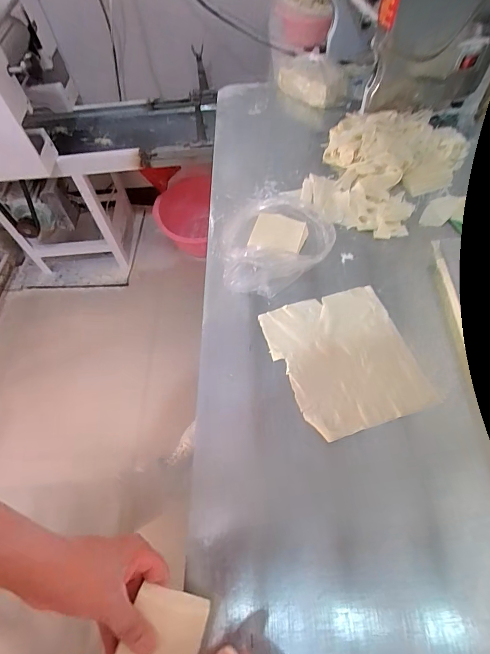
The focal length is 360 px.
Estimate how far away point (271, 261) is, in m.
0.56
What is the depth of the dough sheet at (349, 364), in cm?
54.6
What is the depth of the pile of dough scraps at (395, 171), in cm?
73.4
